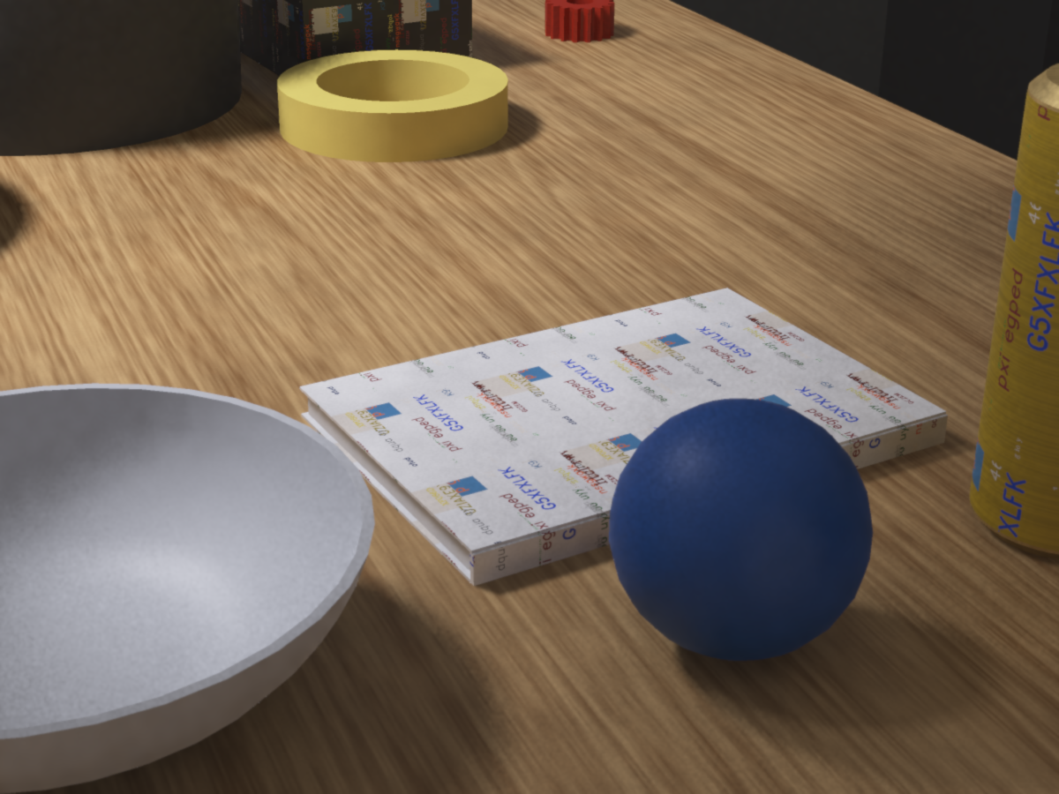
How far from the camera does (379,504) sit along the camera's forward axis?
507mm

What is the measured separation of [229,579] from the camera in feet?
1.49

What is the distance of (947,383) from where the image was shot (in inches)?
23.09

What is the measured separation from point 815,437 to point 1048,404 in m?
0.09

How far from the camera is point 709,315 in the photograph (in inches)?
24.02

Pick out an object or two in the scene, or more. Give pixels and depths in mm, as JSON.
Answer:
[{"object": "gear", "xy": [579, 19], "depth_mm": 997}]

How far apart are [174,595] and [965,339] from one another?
0.32 m

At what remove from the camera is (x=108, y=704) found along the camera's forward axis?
1.347 feet

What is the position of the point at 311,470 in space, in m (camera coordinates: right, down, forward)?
(-0.059, 0.020, 0.452)

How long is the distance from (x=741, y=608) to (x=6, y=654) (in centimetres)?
18.6

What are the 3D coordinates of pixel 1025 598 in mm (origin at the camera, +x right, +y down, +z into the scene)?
(136, 56, 464)

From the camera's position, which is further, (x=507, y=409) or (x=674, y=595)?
(x=507, y=409)

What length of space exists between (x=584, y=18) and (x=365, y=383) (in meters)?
0.50

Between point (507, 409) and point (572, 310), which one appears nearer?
point (507, 409)

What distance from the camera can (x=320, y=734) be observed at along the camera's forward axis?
407 millimetres

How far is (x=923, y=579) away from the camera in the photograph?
47.2 centimetres

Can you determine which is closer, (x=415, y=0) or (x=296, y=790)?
(x=296, y=790)

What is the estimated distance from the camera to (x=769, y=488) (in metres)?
0.40
